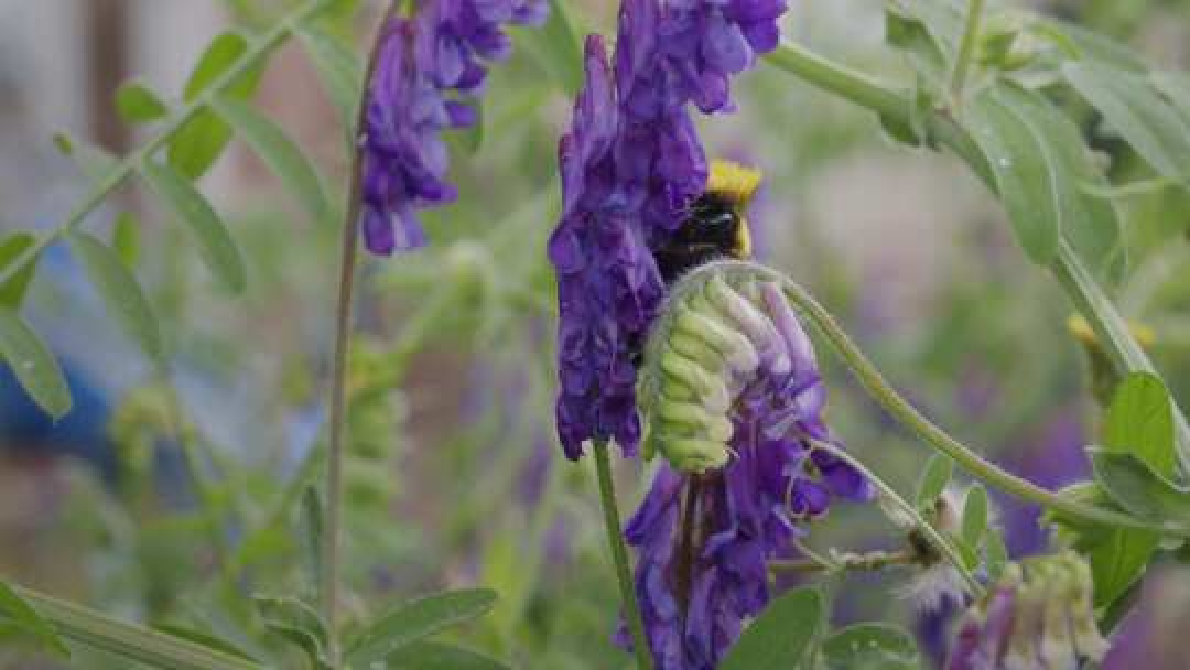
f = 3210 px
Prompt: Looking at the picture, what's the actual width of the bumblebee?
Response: ~0.7 centimeters

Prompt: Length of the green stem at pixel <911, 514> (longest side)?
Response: ~1.8 centimeters

